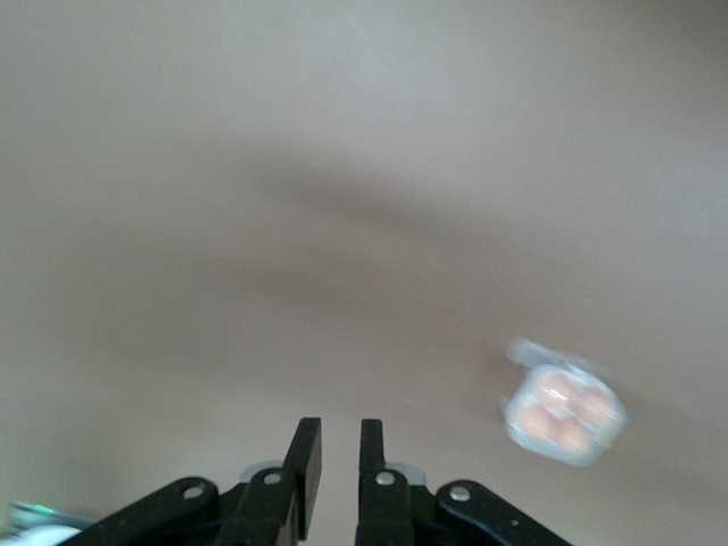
Q1. Depth to the point at [412, 420], please. Report lengths in cm. Answer in JSON.
A1. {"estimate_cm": 57.5}

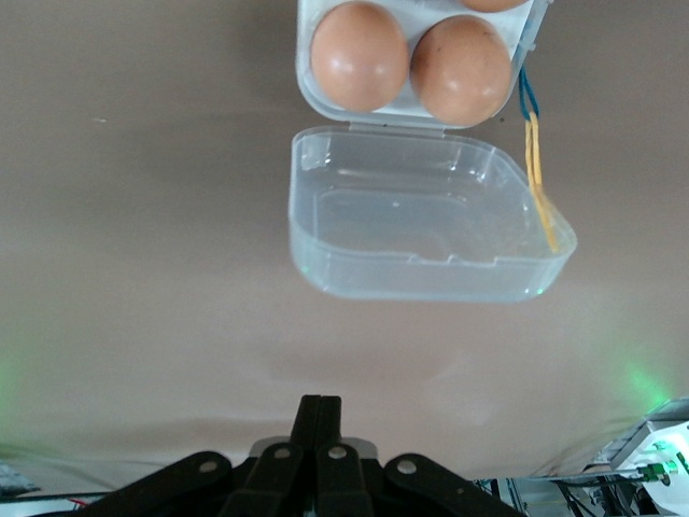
Q2. Depth to the point at [391, 211], please. Report lengths in cm. Answer in JSON.
A2. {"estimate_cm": 21.2}

